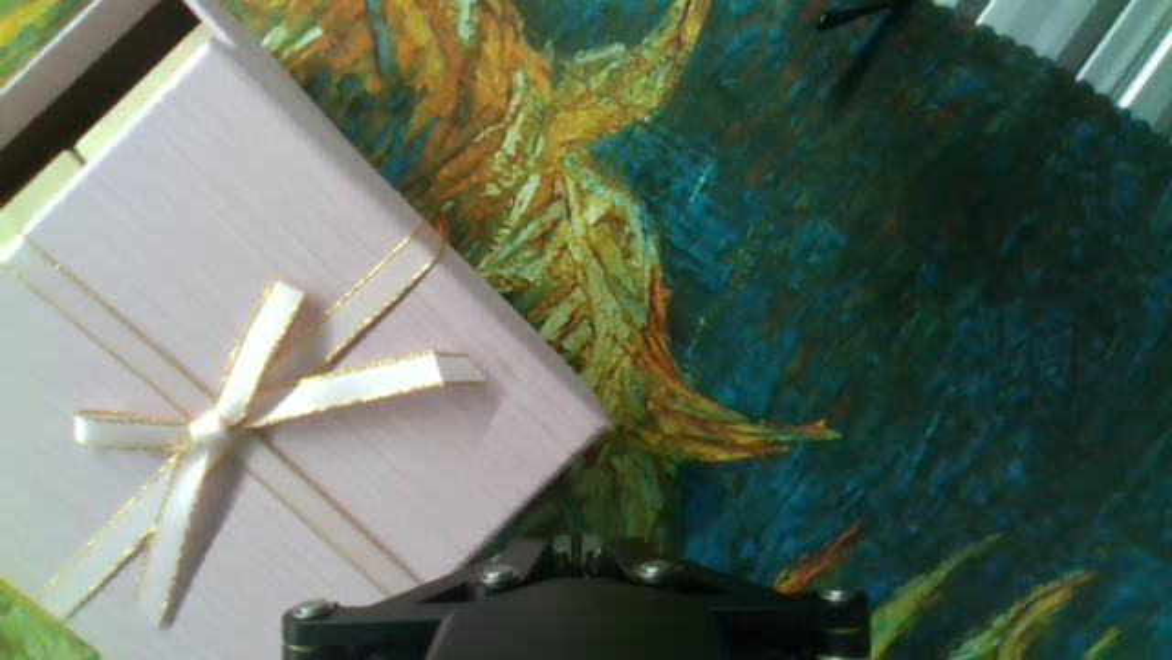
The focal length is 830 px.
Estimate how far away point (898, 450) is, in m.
0.29
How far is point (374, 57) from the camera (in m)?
0.32
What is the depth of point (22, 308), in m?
0.22
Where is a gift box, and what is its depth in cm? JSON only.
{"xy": [295, 411], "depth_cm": 22.8}
